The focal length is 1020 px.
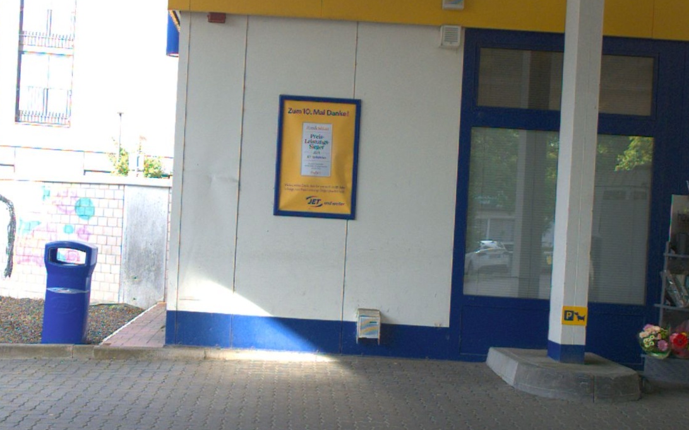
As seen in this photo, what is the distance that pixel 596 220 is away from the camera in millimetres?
9501

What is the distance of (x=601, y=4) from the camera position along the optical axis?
27.8ft

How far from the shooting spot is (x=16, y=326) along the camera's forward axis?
1025 centimetres

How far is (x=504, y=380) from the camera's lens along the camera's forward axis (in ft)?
28.1

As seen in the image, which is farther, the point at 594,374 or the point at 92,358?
the point at 92,358

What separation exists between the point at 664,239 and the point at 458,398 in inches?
111

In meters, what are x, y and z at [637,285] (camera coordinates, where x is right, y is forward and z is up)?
(2.68, 9.54, -0.62)

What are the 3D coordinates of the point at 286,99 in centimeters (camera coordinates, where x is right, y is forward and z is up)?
(-53, 925, 100)

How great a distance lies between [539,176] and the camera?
9478 millimetres

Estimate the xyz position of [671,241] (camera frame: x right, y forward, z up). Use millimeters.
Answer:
(2746, 8803, -218)

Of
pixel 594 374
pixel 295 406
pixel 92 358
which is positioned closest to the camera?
pixel 295 406

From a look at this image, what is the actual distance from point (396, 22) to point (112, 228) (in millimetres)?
6373

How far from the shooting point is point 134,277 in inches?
549

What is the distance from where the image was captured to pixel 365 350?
928 centimetres

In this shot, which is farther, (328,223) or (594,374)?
(328,223)

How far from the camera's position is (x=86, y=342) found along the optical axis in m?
9.28

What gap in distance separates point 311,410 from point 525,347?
2.79m

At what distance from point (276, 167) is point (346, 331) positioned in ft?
5.10

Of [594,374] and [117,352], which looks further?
[117,352]

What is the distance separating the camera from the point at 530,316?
9.43 meters

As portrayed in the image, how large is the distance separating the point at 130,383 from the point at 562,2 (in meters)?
4.96

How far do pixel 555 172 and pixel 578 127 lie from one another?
3.24ft

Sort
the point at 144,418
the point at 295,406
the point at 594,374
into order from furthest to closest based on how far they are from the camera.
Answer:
1. the point at 594,374
2. the point at 295,406
3. the point at 144,418
